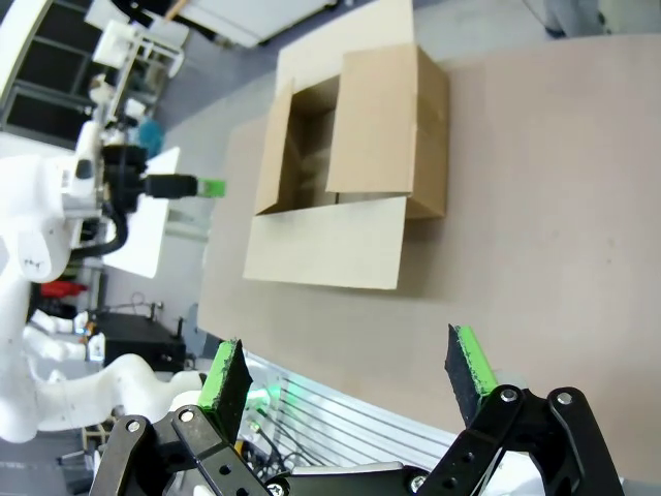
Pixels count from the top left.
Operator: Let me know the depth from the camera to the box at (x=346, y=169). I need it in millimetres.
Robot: 518
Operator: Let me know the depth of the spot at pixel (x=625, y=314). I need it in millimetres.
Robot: 348
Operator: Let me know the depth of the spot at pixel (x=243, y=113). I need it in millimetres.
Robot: 2764
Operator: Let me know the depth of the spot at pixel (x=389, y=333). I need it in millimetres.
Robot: 586
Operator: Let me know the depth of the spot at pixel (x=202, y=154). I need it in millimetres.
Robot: 3107
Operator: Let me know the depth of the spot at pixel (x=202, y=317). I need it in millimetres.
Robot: 1006
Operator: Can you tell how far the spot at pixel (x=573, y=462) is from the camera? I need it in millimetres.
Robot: 71
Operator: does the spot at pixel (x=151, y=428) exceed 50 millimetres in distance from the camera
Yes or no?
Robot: Yes
